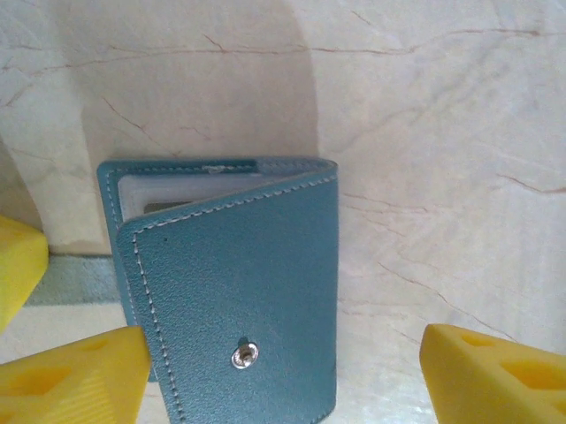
(1) How far off is the card holder @ column 256, row 265 from whoever took this picture? Give it in centimetres.
Solution: 10.2 cm
(2) camera to point column 443, row 223 distance pls
Give it in centimetres.
Solution: 12.8 cm
(3) What distance separates point column 319, row 269 from the camera? Give it in centimetres.
Solution: 11.5 cm
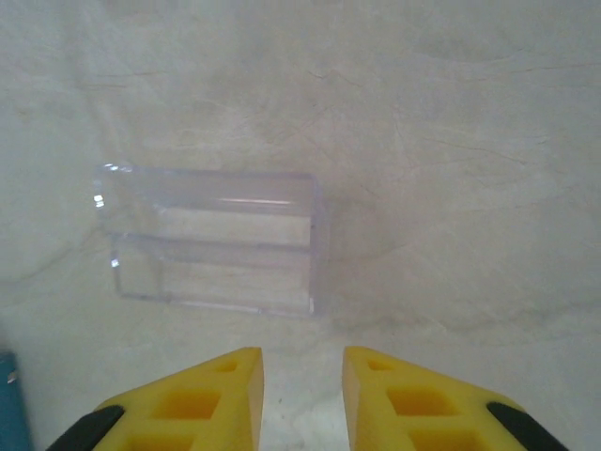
(4) How far off is point column 564, row 126 from whoever took this picture? Give it in centimetres.
Solution: 18.9 cm
(5) camera to point column 364, row 150 distance pls
Give it in centimetres.
Solution: 20.7 cm
(6) What distance separates point column 178, row 29 from the camera? Give it in centimetres.
Solution: 21.8 cm
